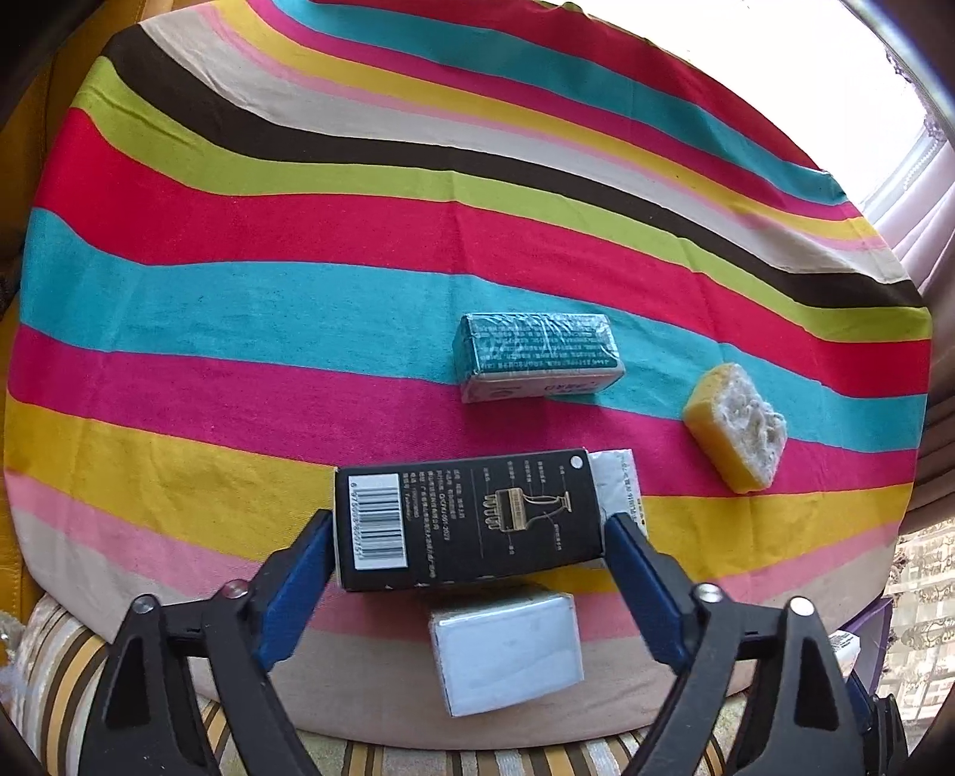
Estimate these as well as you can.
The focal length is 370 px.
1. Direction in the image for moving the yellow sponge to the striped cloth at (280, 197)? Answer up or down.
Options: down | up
up
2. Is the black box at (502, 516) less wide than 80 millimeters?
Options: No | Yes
Yes
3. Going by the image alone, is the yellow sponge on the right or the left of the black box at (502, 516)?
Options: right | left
right
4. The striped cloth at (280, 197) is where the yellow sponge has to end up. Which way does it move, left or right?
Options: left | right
left
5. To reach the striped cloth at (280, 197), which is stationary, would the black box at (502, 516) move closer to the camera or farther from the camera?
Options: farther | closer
farther
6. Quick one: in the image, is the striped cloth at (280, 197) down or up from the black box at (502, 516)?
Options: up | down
up
